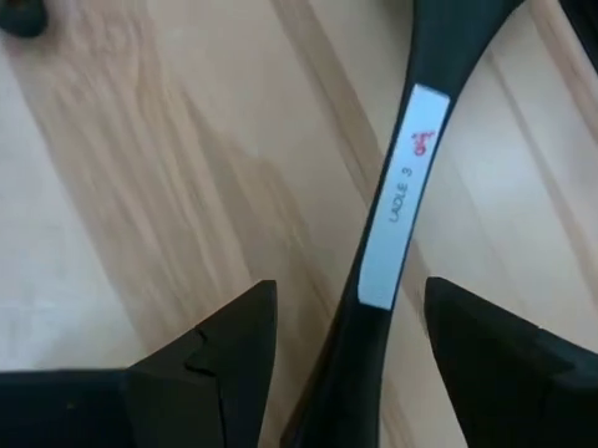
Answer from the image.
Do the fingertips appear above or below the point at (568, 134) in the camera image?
below
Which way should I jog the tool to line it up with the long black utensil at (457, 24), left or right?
right
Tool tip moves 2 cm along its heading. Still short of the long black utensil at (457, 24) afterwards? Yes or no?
yes
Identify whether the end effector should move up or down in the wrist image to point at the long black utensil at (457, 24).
up
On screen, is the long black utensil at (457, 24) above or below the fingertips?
above
